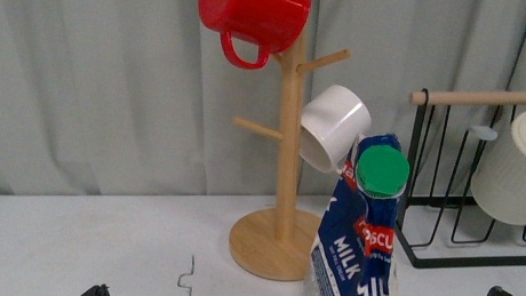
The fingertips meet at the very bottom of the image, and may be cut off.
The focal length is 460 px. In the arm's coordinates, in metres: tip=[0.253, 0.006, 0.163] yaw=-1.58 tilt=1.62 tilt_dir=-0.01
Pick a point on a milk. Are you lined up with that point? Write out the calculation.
Milk: pixel (353, 280)
Where the gripper would land if lowered straight down: below the image
Error right in the image ≈ 0.065 m
Error up in the image ≈ 0.163 m
Image right, in the arm's axes = (cos(yaw), sin(yaw)) = (cos(-1.58), sin(-1.58)) = (-0.009, -1.000)
Image up, in the arm's axes = (-sin(yaw), cos(yaw)) = (1.000, -0.009)
Move = error right × image right + error up × image up = 0.065 × (-0.009, -1.000) + 0.163 × (1.000, -0.009) = (0.162, -0.066) m
Target = tip + move = (0.253, 0.006) + (0.162, -0.066) = (0.415, -0.060) m
Length of the move = √(0.162² + (-0.066)²) = 0.175 m
Lined up (within 0.02 m)? 0.175 ≥ 0.02, so no
